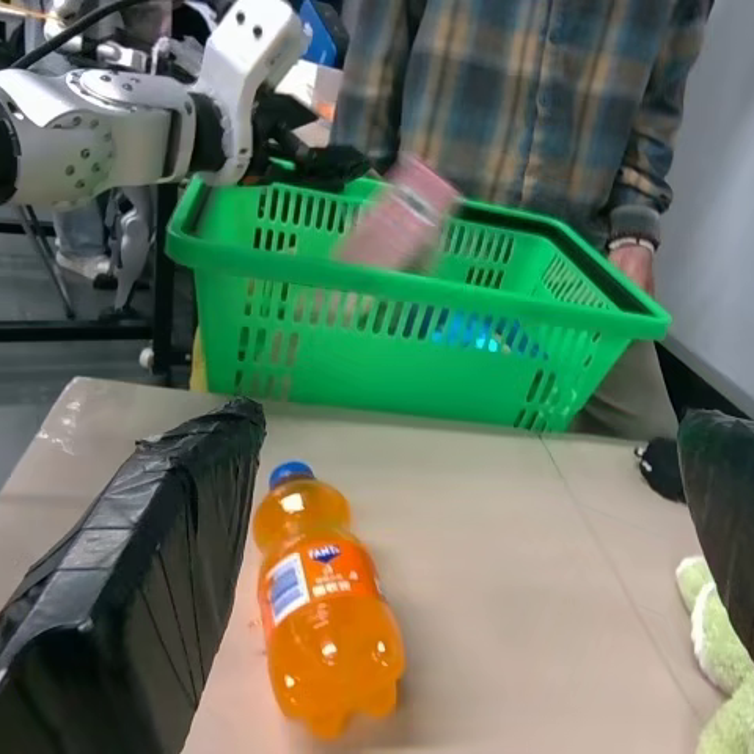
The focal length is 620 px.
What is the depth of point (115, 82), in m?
0.33
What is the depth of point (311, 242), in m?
0.70
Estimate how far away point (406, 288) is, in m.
0.46
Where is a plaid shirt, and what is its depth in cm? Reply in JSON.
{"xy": [539, 95], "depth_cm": 80.6}
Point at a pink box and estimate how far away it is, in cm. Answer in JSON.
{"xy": [401, 212], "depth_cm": 50.2}
